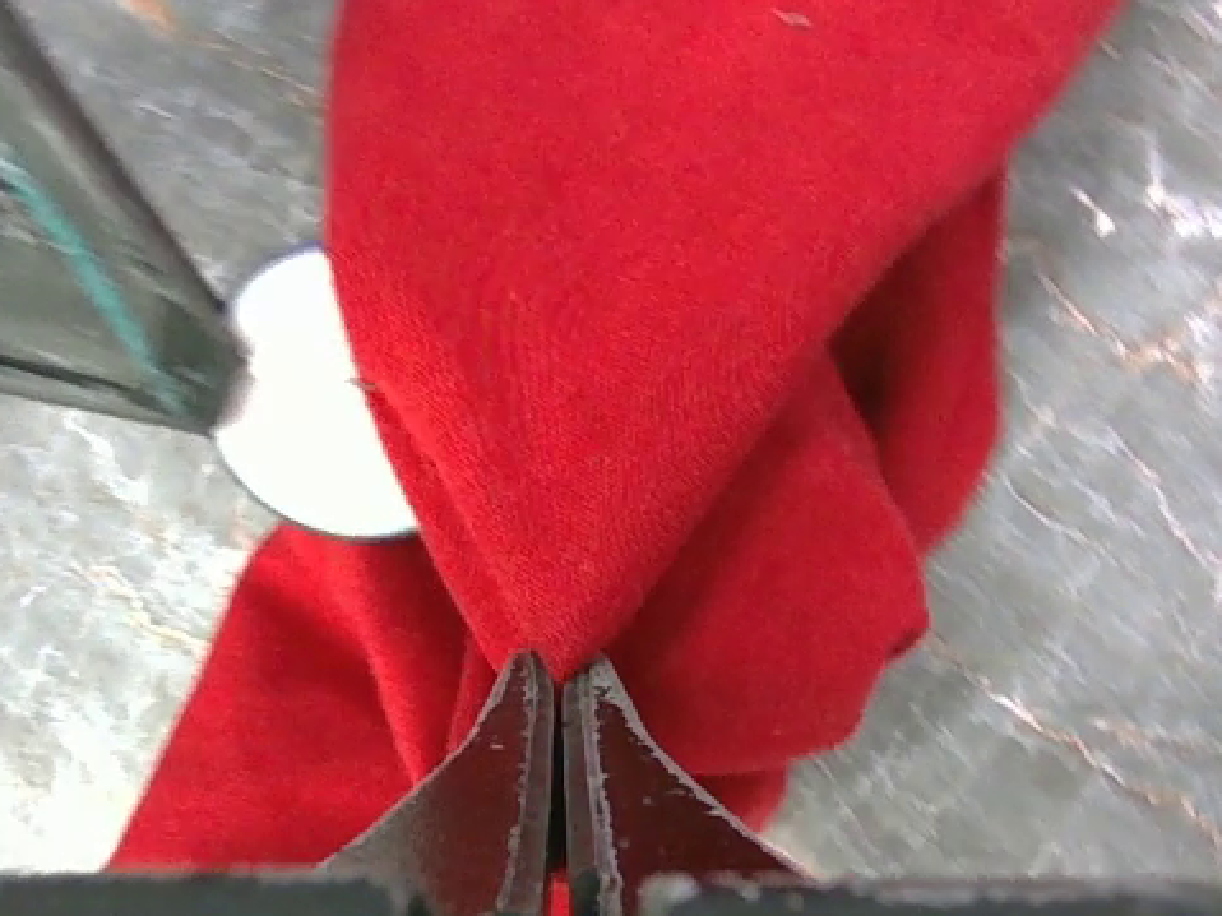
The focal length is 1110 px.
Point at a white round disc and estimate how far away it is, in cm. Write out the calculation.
Pixel: (312, 422)
Opposite edges: (247, 280), (334, 536)
Apparent size = sqrt((334 - 247)^2 + (536 - 280)^2) = 270 px
Real size: about 3.6 cm
Depth = focal length * real size / apparent size = 1110 * 3.6 / 270 = 14.8 cm
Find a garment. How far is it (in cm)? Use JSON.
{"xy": [562, 654], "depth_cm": 13.3}
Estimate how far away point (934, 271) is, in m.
0.187
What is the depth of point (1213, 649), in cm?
19.4
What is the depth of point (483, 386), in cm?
14.5
